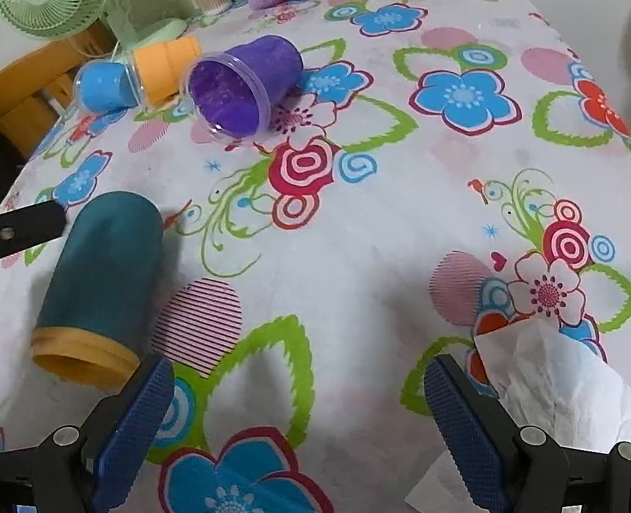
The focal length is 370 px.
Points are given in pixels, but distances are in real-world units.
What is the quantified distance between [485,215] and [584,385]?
101 millimetres

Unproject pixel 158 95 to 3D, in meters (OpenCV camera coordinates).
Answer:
(-0.163, -0.169, 0.340)

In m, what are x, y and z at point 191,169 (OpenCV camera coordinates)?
(-0.096, -0.068, 0.273)

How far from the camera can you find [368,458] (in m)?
0.136

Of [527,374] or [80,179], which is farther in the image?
[80,179]

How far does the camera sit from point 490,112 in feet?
0.729

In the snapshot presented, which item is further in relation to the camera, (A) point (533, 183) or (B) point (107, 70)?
(B) point (107, 70)

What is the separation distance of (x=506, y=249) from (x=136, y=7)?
0.739 m

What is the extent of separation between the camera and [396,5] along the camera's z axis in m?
0.354

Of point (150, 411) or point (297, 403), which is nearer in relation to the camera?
point (150, 411)

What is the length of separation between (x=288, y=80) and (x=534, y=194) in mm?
190

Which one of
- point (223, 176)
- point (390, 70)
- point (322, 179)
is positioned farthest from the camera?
point (390, 70)

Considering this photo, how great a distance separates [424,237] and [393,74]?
0.161 meters

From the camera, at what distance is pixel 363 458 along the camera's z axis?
137 mm

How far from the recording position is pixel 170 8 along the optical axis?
54.5 cm

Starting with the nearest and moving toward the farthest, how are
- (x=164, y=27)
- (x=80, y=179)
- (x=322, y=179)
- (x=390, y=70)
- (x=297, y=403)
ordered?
(x=297, y=403)
(x=322, y=179)
(x=390, y=70)
(x=80, y=179)
(x=164, y=27)

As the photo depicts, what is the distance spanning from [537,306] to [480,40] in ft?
0.849

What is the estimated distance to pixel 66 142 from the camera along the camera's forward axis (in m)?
0.410

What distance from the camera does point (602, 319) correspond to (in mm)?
134

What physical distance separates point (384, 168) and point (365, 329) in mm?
101

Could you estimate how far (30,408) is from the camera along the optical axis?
0.632ft

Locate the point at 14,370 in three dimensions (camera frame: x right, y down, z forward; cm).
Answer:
(-24.2, 9.2, 21.7)

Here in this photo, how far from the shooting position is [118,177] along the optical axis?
0.304 meters
